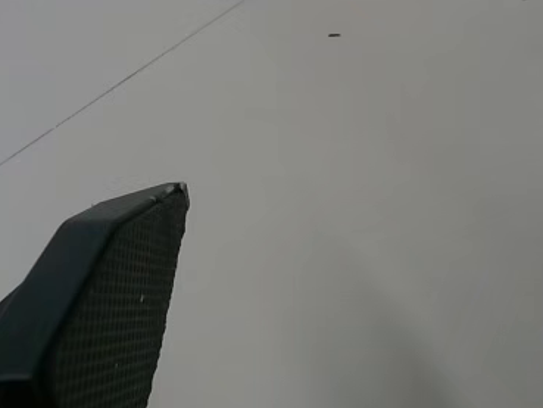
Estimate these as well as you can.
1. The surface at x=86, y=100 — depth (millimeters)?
316 millimeters
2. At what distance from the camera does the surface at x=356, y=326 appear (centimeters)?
17.9 centimeters
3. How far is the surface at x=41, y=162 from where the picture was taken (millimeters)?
299 millimeters
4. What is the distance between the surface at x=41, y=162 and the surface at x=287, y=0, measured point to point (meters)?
0.149 meters
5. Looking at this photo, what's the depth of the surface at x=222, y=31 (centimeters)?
30.4 centimeters
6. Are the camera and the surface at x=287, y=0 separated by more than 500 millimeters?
no
